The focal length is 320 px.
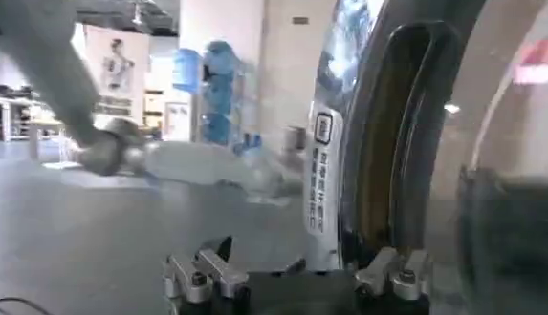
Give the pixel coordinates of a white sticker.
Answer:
[321, 174]

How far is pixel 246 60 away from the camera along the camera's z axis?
11.421 feet

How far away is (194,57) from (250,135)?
3.204 feet

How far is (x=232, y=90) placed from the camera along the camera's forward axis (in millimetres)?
3171

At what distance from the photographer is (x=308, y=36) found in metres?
3.342

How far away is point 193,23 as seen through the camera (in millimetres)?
3525

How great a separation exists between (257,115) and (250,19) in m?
1.012

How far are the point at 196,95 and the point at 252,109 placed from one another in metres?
0.674

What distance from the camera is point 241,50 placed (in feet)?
11.399

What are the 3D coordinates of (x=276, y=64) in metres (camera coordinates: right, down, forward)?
(0.033, -0.998, 3.440)

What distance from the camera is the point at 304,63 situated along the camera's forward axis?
11.059 ft

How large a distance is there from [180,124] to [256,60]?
109.6 cm

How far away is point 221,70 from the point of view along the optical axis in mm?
3110

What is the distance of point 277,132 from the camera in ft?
11.454

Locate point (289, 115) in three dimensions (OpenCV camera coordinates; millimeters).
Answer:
(167, -446, 3448)
